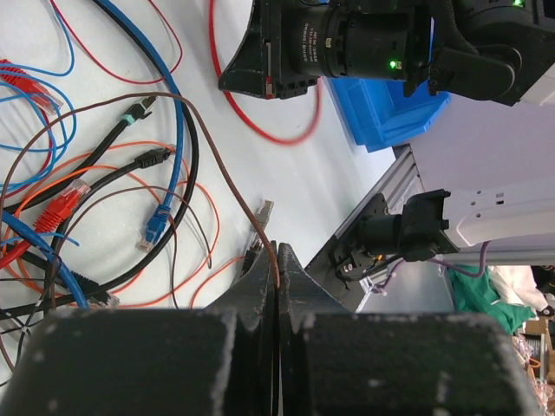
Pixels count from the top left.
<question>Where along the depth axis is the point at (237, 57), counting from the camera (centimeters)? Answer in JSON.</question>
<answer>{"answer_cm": 34.2}</answer>
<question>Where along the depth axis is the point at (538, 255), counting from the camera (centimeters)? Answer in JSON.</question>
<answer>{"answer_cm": 69.2}</answer>
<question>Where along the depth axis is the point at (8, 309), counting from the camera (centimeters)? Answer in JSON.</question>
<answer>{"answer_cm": 20.9}</answer>
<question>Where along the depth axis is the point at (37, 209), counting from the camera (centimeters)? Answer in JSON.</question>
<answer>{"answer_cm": 24.0}</answer>
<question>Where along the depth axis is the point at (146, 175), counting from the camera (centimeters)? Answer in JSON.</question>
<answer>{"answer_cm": 30.4}</answer>
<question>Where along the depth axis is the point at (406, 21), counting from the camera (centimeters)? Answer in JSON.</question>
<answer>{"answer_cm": 23.9}</answer>
